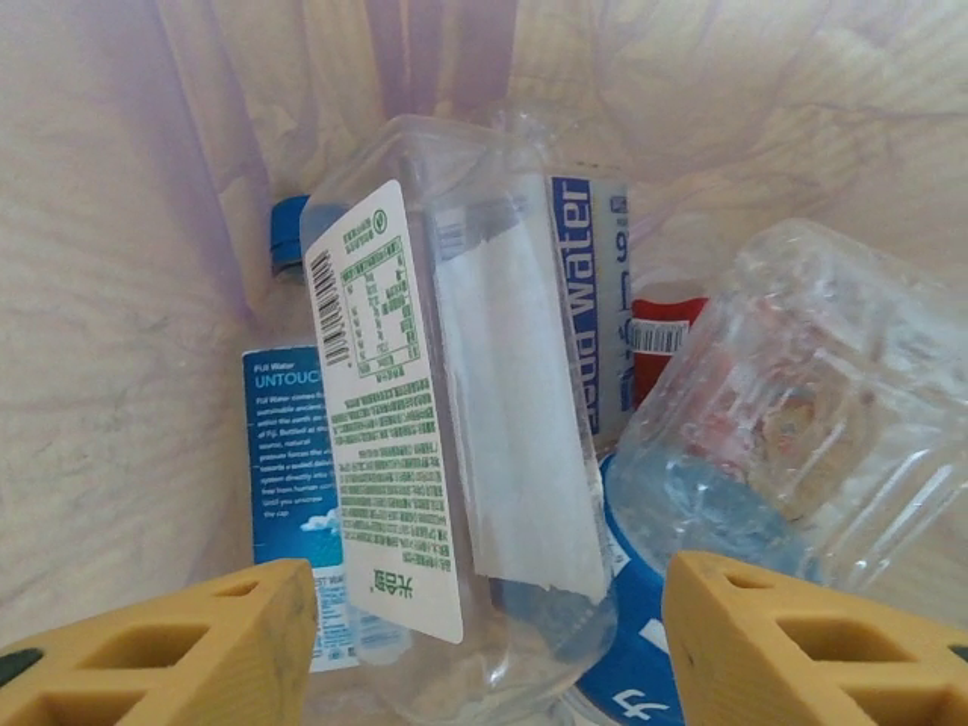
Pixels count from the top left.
Of the bottle at (465, 454) or the blue label at (291, 457), which one would someone be wrong to call the one on the left in this photo?
(A) the blue label (B) the bottle
Answer:
B
Is the blue label at (291, 457) the wrong answer to 'which is more to the right in this image, the blue label at (291, 457) or the bottle at (465, 454)?'
(A) yes (B) no
Answer:
A
